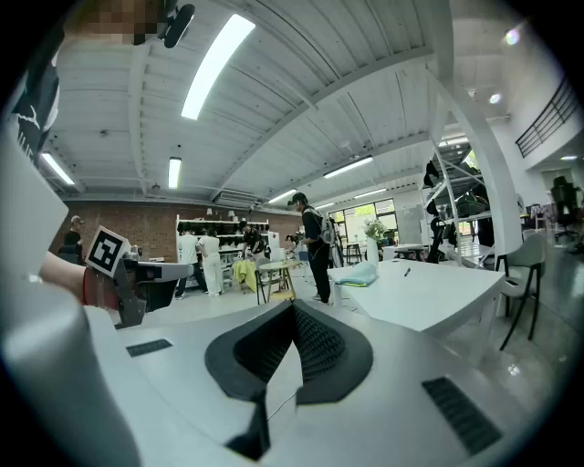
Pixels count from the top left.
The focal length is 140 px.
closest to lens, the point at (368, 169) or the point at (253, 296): the point at (253, 296)
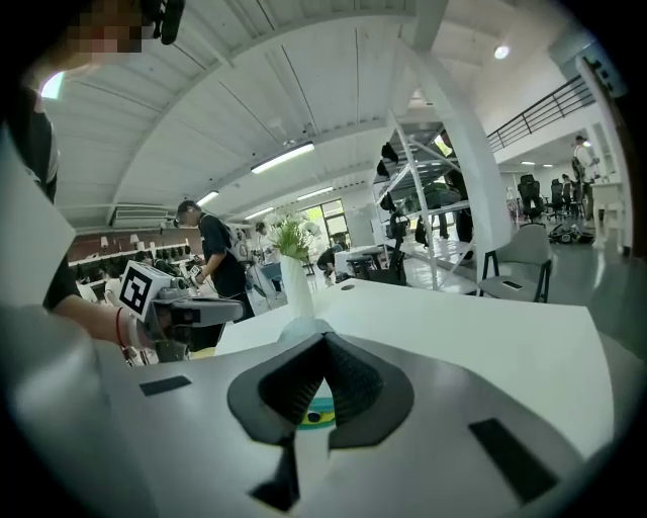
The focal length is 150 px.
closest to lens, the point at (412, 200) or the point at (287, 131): the point at (412, 200)
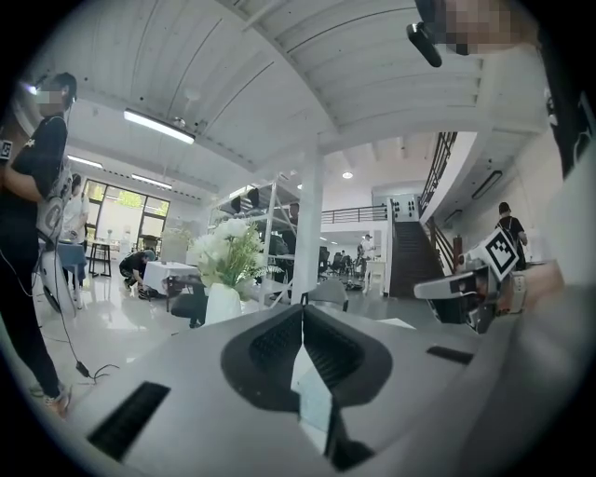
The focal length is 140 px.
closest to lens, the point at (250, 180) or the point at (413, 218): the point at (250, 180)
